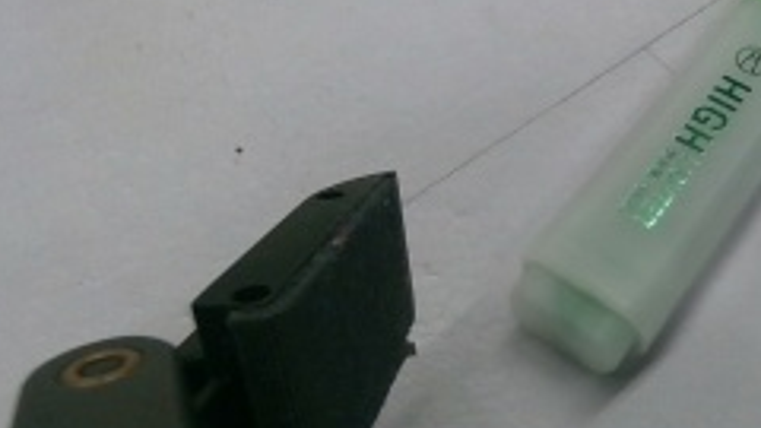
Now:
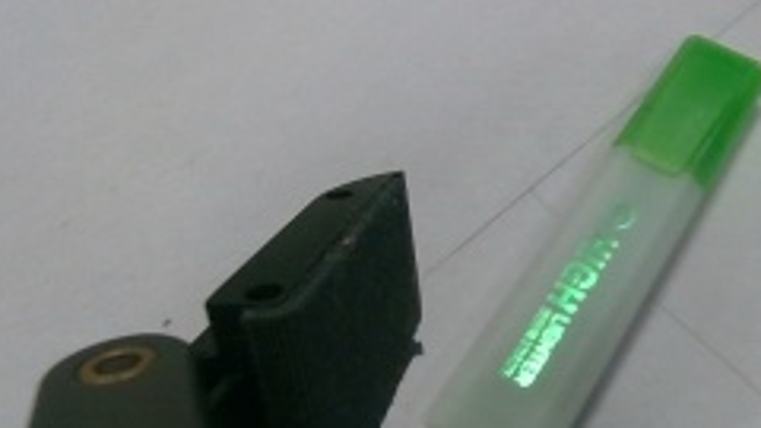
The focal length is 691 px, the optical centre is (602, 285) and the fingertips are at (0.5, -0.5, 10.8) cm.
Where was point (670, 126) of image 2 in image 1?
out of view
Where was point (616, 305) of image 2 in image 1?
[749, 156]
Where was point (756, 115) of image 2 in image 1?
out of view
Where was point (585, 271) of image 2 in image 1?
[717, 113]
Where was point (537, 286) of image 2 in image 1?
[664, 122]
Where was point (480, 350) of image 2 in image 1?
[598, 183]
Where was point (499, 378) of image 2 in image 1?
[619, 215]
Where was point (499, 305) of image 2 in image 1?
[615, 147]
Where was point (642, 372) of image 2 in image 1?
out of view
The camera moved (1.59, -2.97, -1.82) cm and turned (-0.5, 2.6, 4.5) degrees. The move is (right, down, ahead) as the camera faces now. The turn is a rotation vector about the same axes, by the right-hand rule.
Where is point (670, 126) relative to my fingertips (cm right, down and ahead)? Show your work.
Match in image 1: out of view, so can't triangulate
Estimated depth ~ 15.7 cm
Right of the camera = (x - centre x) * depth / focal length = (670 - 602) * 15.7 / 691 = 1.5 cm
Down from the camera = (y - centre y) * depth / focal length = (126 - 285) * 15.7 / 691 = -3.6 cm
Offset = (right, down, depth) - fingertips = (1.5, -3.6, 15.7) - (0.5, -0.5, 10.8) = (1.0, -3.1, 4.9) cm
Between the fingers? no
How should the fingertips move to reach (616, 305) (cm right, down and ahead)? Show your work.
Match in image 1: (749, 156)
Lens distortion: small
With the camera's turn undone = (749, 156) rotated by (0.5, -2.6, -4.5) degrees = (706, 141)
Parallax in y = 141 - 305 = -164 px
Pixels from centre = 141 - 285 = -144 px
Depth = (focal length * move down - pixels from centre * move ahead) / parallax = (691 * (-2.97) - (-144) * (-1.82)) / (-164) = (-2052.27 - 262.08) / (-164) = -2314.35 / (-164) = 14.1 cm
Right of the camera = (x - centre x) * depth / focal length = (616 - 602) * 14.1 / 691 = 0.3 cm
Down from the camera = (y - centre y) * depth / focal length = (305 - 285) * 14.1 / 691 = 0.4 cm
Offset = (right, down, depth) - fingertips = (0.3, 0.4, 14.1) - (0.5, -0.5, 10.8) = (-0.2, 0.9, 3.3) cm
Between the fingers? no
